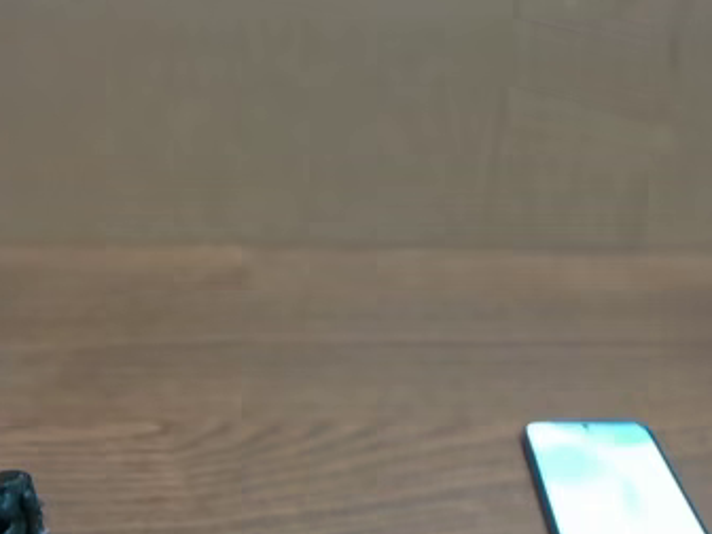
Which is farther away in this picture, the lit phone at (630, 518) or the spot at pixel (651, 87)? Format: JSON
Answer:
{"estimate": "spot at pixel (651, 87)"}
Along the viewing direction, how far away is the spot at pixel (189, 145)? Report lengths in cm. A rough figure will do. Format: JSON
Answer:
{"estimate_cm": 60}
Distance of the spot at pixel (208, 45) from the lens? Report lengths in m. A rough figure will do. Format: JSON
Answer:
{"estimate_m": 0.56}
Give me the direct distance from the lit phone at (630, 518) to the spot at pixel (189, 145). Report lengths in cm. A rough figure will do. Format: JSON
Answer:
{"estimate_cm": 45}
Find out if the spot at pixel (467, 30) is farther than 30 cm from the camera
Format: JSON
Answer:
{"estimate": true}
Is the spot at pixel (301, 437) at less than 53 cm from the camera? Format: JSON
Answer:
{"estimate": true}
